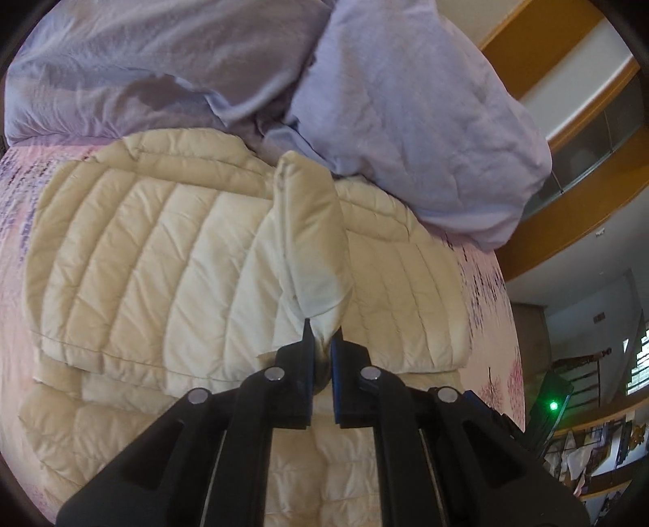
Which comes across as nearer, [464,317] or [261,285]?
[261,285]

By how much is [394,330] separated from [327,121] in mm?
258

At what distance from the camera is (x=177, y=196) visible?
7.55 inches

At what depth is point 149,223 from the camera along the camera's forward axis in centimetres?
17.0

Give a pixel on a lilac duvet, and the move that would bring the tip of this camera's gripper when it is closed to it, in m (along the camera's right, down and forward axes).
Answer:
(406, 105), offset (0.103, -0.232, 0.121)

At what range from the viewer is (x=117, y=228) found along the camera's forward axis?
0.506 feet

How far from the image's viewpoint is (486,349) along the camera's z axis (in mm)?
388

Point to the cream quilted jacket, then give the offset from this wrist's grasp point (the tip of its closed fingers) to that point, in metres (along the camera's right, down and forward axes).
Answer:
(162, 251), offset (-0.126, -0.044, 0.035)

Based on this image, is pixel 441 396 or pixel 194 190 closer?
pixel 441 396

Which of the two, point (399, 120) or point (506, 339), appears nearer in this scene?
point (399, 120)

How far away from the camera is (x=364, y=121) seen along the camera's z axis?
270 mm

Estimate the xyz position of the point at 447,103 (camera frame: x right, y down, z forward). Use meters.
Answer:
(0.161, -0.208, 0.245)

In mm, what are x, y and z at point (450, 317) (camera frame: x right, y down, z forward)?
(169, 71, 297)

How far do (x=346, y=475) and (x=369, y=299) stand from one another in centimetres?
18.4

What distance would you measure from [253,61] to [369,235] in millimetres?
275

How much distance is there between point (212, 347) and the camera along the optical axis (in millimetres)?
159

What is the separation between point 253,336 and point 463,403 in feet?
0.486

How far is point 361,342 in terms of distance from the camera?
0.773 feet

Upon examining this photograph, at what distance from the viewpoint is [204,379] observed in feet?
0.497

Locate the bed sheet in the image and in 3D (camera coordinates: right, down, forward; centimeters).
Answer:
(486, 308), at (35.0, 9.5, 44.6)
